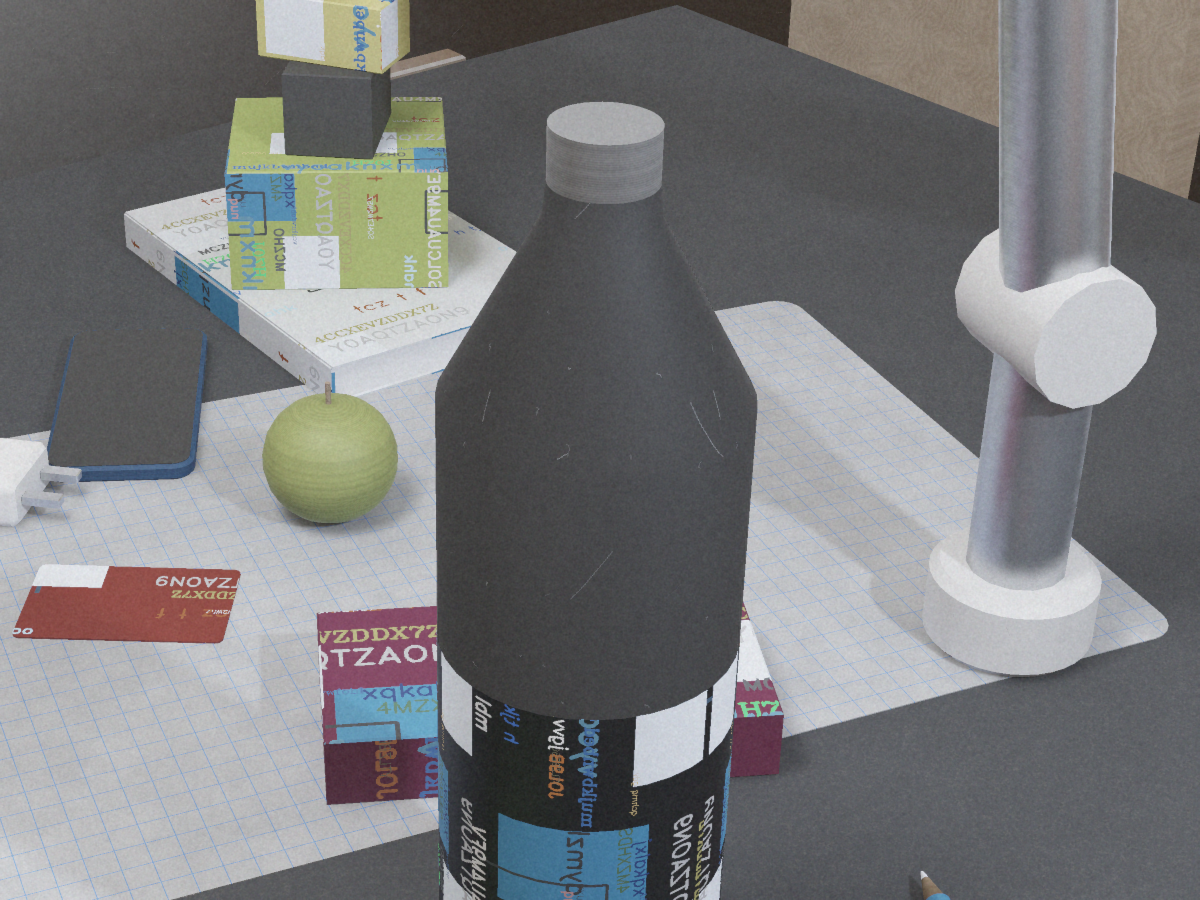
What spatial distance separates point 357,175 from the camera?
42.92 inches

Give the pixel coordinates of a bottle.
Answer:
(591, 547)

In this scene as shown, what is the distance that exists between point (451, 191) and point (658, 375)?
75.6 cm

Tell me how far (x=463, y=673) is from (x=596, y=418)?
3.76 inches

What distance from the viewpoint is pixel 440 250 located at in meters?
1.115

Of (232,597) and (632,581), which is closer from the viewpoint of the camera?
(632,581)

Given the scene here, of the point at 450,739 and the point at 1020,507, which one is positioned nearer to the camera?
the point at 450,739

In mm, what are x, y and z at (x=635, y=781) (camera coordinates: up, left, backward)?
(-93, -10, -603)

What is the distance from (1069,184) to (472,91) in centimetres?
72.0

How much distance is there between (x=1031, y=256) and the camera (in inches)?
31.41

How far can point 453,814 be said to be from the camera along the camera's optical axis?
0.635 m

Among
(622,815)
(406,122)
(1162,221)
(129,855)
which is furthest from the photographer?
(1162,221)

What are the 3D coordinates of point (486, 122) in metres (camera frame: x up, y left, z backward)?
(0.211, 0.073, -1.388)

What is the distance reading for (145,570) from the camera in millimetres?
924

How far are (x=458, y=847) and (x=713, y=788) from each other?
7.8 cm

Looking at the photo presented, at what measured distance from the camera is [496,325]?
0.564m

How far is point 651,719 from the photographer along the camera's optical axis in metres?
0.594

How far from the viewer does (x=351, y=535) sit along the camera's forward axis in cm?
95.5
